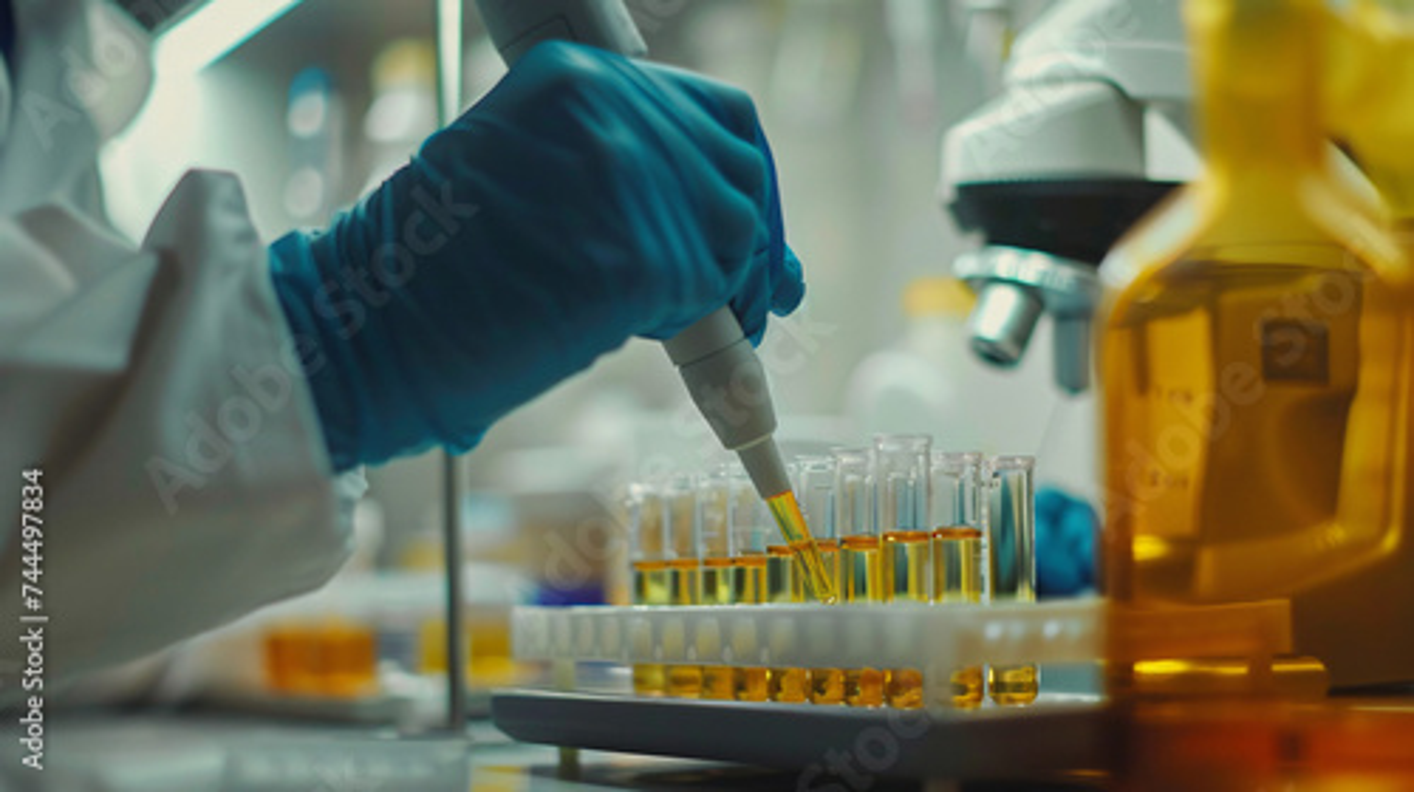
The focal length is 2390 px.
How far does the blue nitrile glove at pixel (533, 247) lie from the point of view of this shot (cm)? 73cm
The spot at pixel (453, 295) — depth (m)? 0.73m
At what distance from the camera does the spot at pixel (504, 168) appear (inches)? 29in
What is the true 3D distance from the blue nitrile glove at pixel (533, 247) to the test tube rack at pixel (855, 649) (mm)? 157mm
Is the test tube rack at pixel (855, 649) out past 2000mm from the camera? no
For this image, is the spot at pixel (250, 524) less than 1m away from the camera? yes
